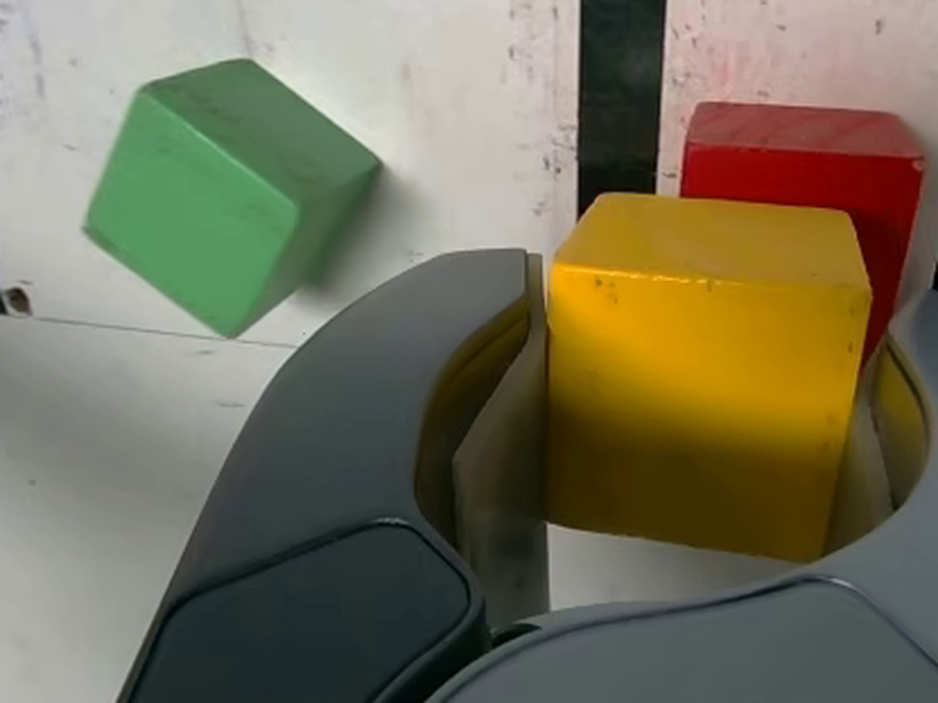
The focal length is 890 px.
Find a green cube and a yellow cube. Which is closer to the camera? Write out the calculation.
Green cube: pixel (229, 191), depth ≈ 17.5 cm
Yellow cube: pixel (706, 319), depth ≈ 10.1 cm
Comparison: 10.1 < 17.5
Closer: yellow cube
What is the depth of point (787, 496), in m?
0.106
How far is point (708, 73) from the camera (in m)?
0.181
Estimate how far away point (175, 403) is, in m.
0.254
